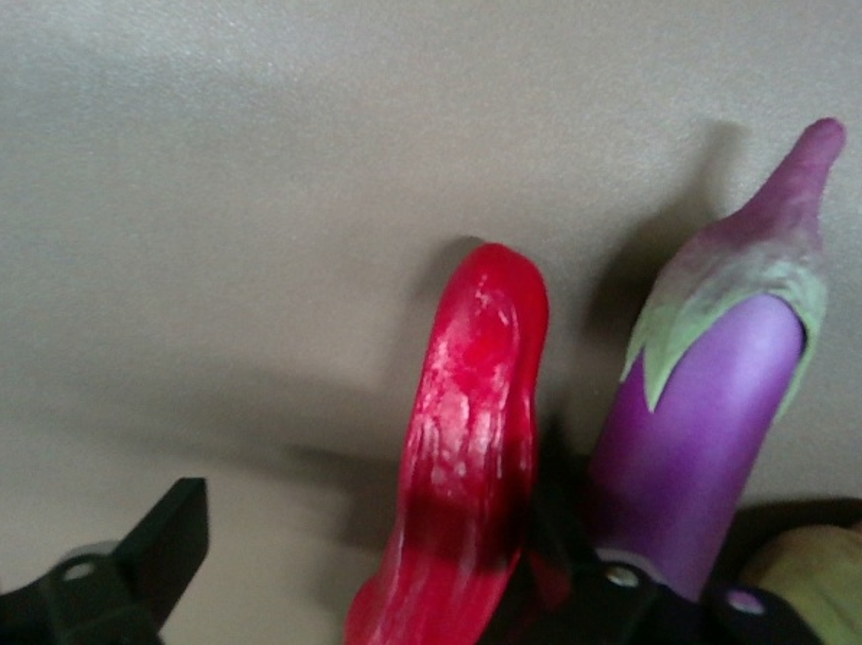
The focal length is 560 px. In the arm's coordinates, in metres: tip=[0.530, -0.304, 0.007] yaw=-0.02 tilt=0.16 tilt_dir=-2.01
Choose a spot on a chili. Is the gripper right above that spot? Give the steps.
Chili: at (469, 429)
Spot straight below the gripper: (373, 495)
Gap right in the image ~ 0.028 m
Gap up in the image ~ 0.038 m
Image right, in the arm's axes = (cos(yaw), sin(yaw)) = (cos(-0.02), sin(-0.02)) = (1.000, -0.020)
Image up, in the arm's axes = (-sin(yaw), cos(yaw)) = (0.020, 1.000)
Move = gap right * image right + gap up * image up = 0.028 * (1.000, -0.020) + 0.038 * (0.020, 1.000) = (0.029, 0.037) m
Target = tip + move = (0.530, -0.304) + (0.029, 0.037) = (0.559, -0.267) m
Distance to move = sqrt(0.029**2 + 0.037**2) = 0.047 m
Lined up (within 0.02 m)? 0.047 >= 0.02, so no
